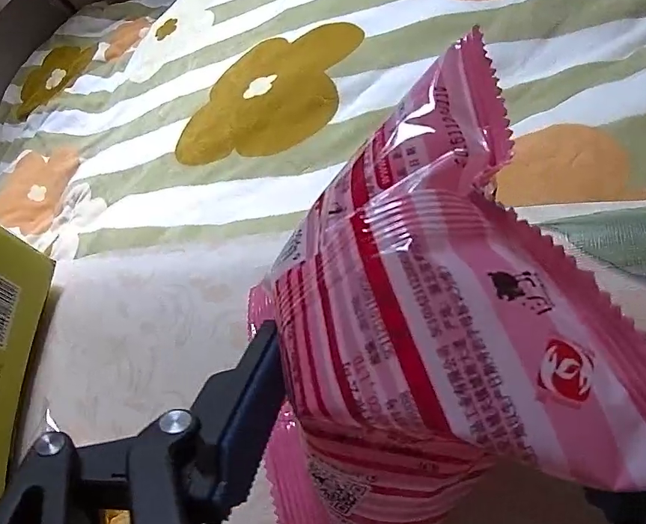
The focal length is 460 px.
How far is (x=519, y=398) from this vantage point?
6.5 cm

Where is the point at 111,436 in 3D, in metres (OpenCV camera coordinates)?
(-0.099, 0.080, 0.183)

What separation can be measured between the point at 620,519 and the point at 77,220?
0.782 metres

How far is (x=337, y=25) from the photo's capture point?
543 mm

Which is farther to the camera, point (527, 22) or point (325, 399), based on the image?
point (527, 22)

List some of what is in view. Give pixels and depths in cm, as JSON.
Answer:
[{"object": "pink snack bag", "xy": [450, 338], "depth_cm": 7.3}, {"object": "striped flower blanket", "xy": [487, 3], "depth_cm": 42.6}]

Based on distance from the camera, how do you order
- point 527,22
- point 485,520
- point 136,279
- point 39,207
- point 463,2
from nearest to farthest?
1. point 485,520
2. point 136,279
3. point 527,22
4. point 463,2
5. point 39,207

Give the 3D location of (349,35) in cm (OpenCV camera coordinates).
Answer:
(2.5, -28.0, 52.1)

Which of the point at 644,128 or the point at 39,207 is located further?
the point at 39,207

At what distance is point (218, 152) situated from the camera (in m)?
0.540

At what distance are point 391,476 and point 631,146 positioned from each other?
25.4 centimetres

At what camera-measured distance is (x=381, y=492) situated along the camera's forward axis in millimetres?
95

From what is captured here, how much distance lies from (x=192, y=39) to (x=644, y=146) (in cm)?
78.9

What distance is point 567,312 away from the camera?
0.223 ft

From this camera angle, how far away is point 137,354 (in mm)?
194

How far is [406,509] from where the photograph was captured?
0.313 ft

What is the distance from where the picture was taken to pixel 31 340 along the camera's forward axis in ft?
0.803

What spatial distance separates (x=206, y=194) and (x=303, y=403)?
1.474 feet
